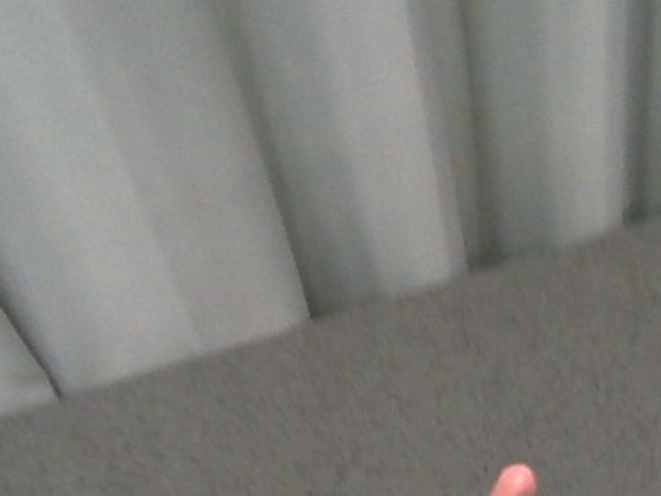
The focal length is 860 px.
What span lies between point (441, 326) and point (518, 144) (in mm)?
135

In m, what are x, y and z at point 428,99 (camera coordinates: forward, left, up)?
(0.496, -0.056, 0.083)

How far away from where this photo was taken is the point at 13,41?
0.427 meters

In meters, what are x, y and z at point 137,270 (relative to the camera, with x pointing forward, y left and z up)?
(0.508, 0.112, -0.014)

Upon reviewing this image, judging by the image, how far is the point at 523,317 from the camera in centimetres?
51.1

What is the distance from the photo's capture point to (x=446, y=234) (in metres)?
0.547

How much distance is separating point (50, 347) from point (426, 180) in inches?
10.20

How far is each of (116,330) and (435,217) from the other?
0.696 feet

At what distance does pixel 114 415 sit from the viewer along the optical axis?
1.699 feet

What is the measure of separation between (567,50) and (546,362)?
0.182 meters

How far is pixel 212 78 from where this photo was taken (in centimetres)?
46.4

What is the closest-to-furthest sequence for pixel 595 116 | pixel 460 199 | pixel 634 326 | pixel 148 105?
pixel 148 105
pixel 634 326
pixel 595 116
pixel 460 199

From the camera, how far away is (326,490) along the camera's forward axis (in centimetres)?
43.8

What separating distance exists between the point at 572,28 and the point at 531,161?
0.098m

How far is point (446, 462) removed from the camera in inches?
17.18

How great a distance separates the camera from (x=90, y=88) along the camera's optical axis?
0.436 meters

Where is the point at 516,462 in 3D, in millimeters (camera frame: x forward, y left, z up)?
(426, -96, -111)

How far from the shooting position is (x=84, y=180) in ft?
1.550

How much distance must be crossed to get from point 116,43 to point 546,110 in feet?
0.855

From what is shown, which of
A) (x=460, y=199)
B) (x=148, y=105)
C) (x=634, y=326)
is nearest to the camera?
(x=148, y=105)

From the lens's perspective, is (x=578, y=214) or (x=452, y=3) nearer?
(x=452, y=3)

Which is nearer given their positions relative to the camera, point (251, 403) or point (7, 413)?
point (251, 403)

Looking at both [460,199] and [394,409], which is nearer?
[394,409]
